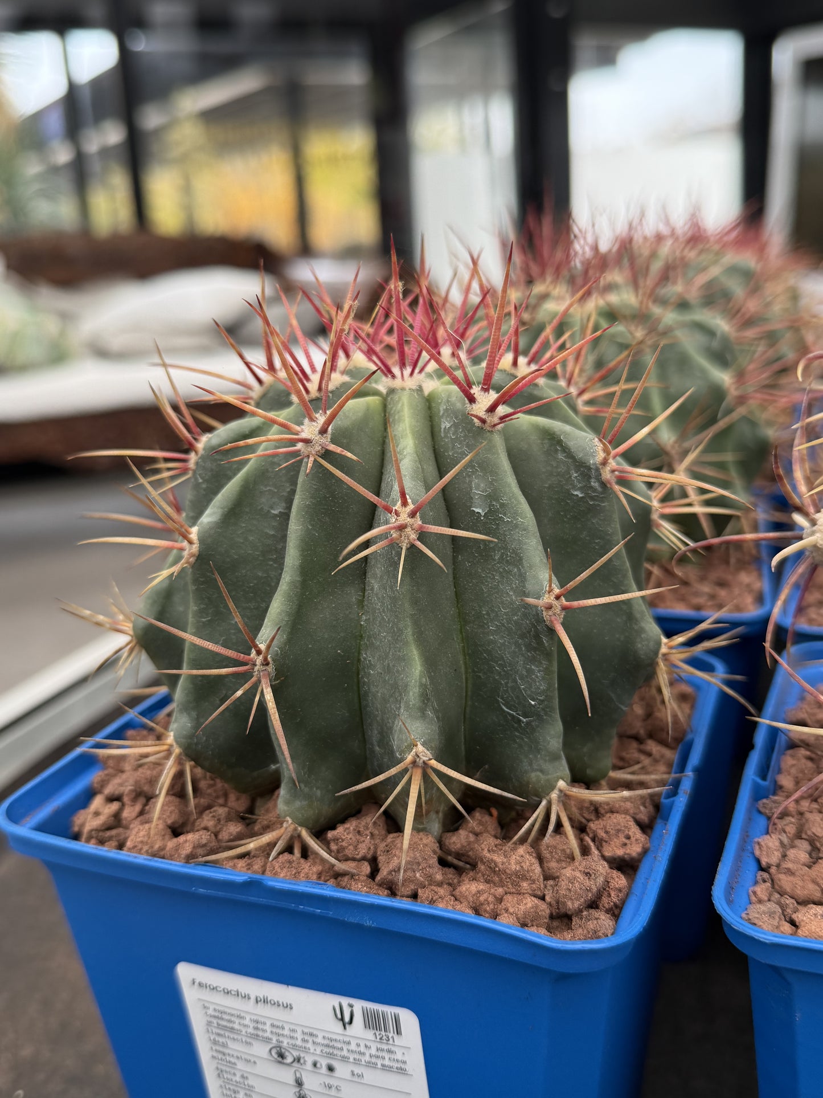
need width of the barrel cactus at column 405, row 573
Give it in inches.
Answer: 4.5 inches
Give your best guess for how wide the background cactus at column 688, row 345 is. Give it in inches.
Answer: 4.0 inches
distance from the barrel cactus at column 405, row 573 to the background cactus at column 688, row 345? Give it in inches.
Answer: 6.7 inches
